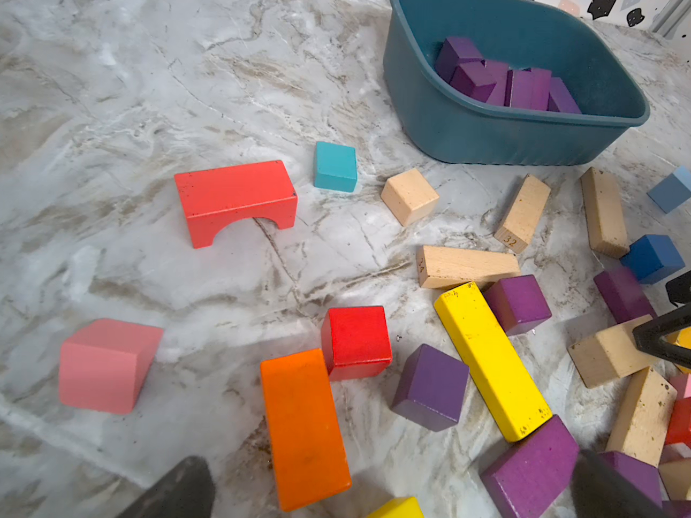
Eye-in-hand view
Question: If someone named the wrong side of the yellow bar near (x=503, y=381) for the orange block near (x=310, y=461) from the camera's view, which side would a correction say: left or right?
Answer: left

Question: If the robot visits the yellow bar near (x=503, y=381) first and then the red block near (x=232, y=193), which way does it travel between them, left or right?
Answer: left

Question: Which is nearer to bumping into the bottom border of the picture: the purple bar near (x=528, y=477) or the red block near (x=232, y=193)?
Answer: the purple bar

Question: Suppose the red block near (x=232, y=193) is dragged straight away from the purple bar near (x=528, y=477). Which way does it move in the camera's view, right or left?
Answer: left

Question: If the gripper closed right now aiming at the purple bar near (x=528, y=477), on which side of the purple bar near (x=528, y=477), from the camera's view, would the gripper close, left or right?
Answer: left

